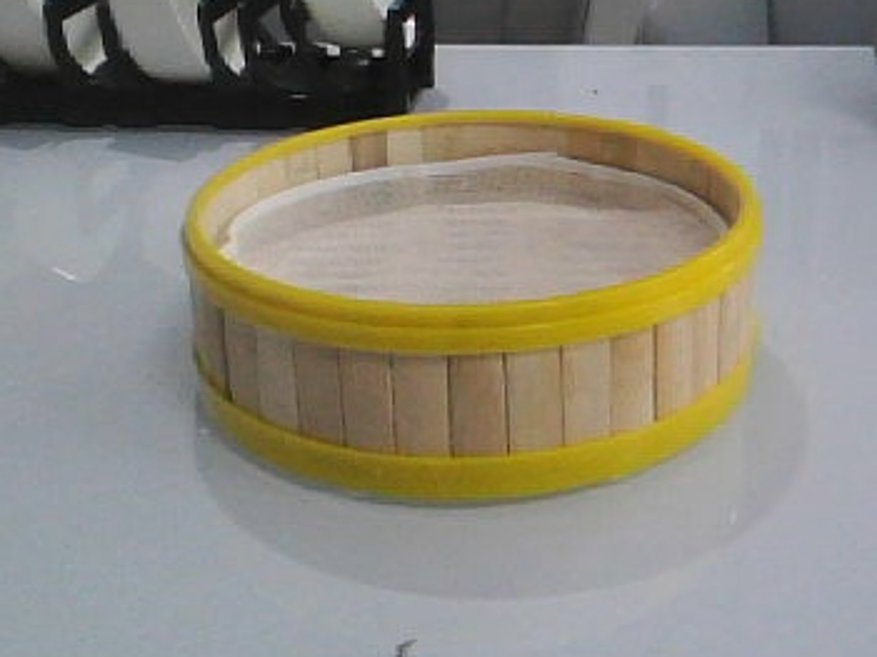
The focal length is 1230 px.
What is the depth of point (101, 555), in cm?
38.2
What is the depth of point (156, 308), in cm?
54.2
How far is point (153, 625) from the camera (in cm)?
35.3
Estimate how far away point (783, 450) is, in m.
0.433
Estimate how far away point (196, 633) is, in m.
0.350
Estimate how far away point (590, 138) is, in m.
0.566
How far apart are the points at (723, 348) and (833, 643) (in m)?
0.121
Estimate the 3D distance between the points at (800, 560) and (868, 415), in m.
0.093
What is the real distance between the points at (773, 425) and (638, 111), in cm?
41.3
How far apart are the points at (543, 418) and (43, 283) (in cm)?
29.5
